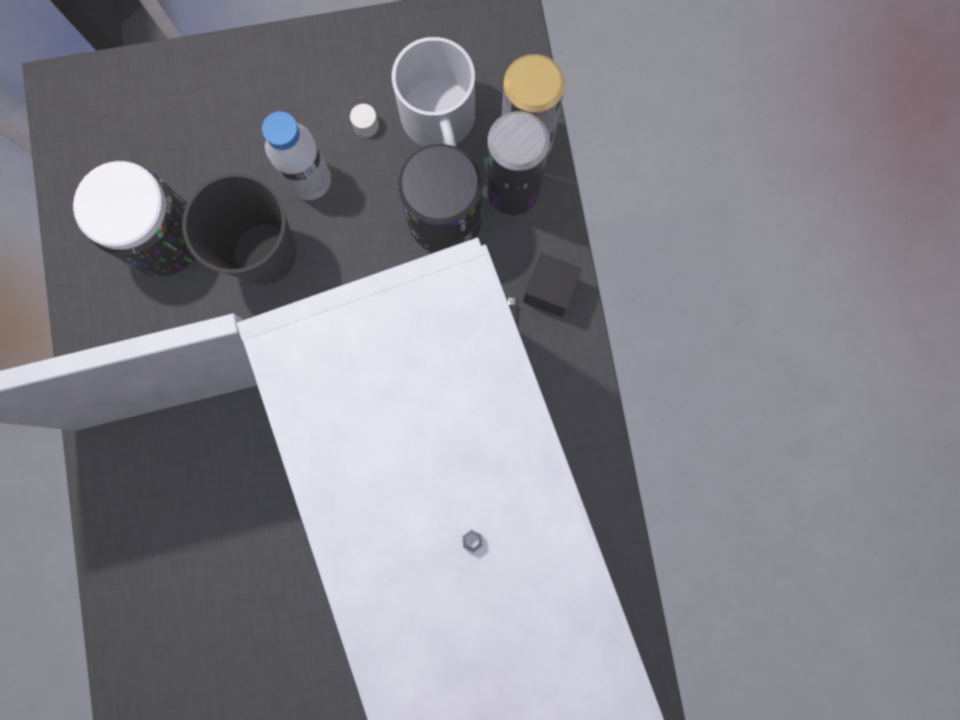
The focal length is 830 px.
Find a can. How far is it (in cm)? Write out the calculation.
Position in the image: (441, 196)
Opposite edges: (403, 207), (481, 184)
Size in pixels = √((481 - 403)² + (207 - 184)²) = 81 px
Real size ≈ 7.2 cm
Depth = focal length × real size / size in pixels = 830 × 7.2 / 81 = 73.8 cm
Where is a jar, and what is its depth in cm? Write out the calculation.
Position in the image: (133, 218)
Opposite edges: (115, 257), (161, 180)
Size in pixels = √((161 - 115)² + (257 - 180)²) = 90 px
Real size ≈ 8.1 cm
Depth = focal length × real size / size in pixels = 830 × 8.1 / 90 = 74.7 cm
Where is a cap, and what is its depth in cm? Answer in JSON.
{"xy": [364, 120], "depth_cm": 82.5}
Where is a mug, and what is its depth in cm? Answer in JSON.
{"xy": [435, 88], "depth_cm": 85.0}
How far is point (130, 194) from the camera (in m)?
0.726
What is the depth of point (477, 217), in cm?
77.3
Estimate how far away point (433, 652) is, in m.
0.549
